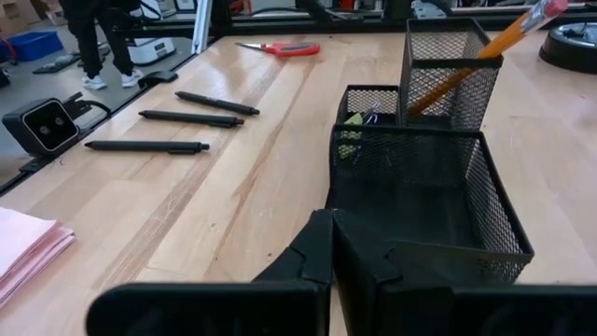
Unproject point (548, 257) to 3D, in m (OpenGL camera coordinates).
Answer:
(0.154, -0.055, -0.186)

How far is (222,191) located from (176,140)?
4.29 inches

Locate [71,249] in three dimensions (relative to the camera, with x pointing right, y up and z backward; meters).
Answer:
(-0.168, -0.059, -0.220)

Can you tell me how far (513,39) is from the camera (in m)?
0.161

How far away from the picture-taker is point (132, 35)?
2.202 feet

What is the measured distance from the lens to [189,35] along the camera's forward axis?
64.2 cm

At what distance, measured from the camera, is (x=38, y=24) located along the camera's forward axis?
357.6cm

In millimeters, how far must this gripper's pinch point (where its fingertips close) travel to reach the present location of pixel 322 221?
19

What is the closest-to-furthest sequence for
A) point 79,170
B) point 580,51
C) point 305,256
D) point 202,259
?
point 305,256, point 202,259, point 79,170, point 580,51

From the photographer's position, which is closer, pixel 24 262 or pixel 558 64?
pixel 24 262

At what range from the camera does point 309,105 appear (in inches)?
14.24

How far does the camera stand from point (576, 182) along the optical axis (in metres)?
0.232

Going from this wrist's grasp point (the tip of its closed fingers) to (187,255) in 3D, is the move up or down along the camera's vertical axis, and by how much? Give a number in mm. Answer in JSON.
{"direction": "down", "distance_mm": 41}

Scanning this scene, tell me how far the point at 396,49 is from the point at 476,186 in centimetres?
34.3

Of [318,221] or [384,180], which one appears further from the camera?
[384,180]

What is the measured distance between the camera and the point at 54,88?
2485 millimetres

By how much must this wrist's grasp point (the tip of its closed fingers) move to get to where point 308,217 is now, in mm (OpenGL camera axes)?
(-4, -18, -117)

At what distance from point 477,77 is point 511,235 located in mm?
102

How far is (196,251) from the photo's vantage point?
21.0 cm

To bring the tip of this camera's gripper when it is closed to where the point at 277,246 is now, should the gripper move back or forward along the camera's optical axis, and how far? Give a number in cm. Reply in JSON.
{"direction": "forward", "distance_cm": 9.9}

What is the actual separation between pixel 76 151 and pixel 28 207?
83mm

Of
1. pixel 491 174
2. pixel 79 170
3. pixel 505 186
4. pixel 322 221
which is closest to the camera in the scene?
pixel 322 221

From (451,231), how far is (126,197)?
258 millimetres

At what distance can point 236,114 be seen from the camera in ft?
1.182

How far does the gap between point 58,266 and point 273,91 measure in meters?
0.288

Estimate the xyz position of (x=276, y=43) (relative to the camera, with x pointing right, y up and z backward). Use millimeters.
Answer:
(-41, 220, -528)

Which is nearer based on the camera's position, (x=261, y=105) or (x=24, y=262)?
(x=24, y=262)
